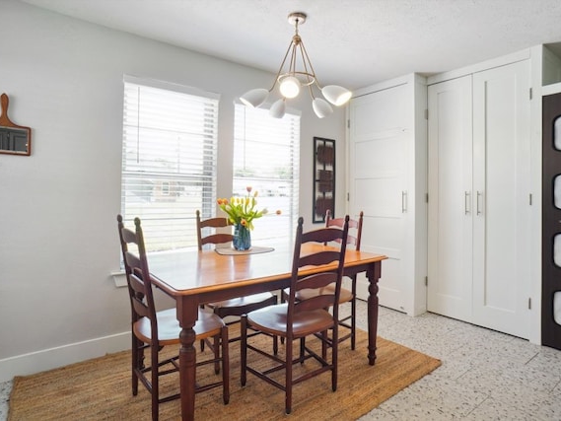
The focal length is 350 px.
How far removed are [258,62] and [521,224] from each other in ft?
9.01

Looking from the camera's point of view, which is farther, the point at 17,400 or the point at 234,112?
the point at 234,112

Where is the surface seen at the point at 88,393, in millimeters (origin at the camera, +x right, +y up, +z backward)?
(-1156, -1104, -2101)

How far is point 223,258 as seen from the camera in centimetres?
232

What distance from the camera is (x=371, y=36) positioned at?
2.72m

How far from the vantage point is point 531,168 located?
2859 millimetres

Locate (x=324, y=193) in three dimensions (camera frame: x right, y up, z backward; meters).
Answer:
(0.52, 0.20, -4.02)

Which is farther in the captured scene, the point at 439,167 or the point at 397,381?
the point at 439,167

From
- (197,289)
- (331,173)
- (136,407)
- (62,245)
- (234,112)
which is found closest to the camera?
(197,289)

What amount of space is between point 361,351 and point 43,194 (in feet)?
8.38

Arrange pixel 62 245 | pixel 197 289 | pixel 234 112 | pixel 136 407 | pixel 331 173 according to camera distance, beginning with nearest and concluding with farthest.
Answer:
pixel 197 289, pixel 136 407, pixel 62 245, pixel 234 112, pixel 331 173

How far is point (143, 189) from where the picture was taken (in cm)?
281

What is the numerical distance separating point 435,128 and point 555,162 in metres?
1.12

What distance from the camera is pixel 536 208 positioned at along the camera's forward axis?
9.28 ft

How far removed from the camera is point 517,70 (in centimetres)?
295

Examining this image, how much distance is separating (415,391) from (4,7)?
3.54m

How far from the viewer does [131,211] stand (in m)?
2.75

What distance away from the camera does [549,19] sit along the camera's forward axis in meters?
2.40

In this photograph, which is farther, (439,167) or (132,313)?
(439,167)

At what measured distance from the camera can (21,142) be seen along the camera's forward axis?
7.52ft

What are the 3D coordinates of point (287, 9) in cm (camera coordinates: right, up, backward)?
(5, 135, -232)

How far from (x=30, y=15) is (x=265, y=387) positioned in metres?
2.87

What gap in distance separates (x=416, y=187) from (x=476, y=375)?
5.90 feet
